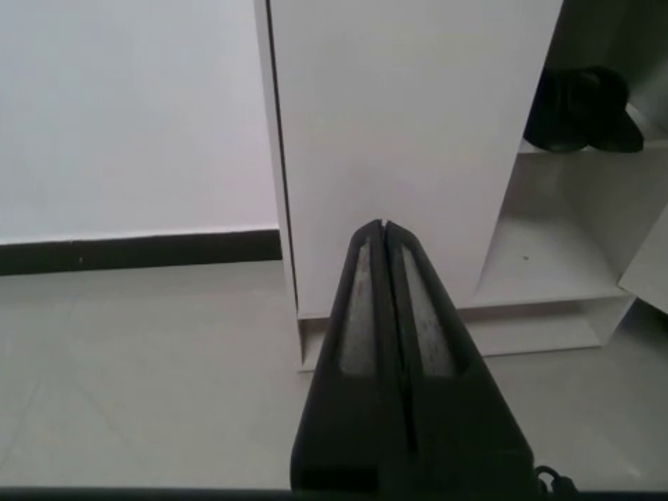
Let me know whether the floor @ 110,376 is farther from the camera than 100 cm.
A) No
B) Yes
A)
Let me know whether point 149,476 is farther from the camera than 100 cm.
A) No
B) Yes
A)
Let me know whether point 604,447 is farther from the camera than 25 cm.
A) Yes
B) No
A)
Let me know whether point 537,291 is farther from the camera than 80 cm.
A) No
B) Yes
A)
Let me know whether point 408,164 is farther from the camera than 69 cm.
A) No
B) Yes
A)
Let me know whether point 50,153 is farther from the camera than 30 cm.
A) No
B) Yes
B)
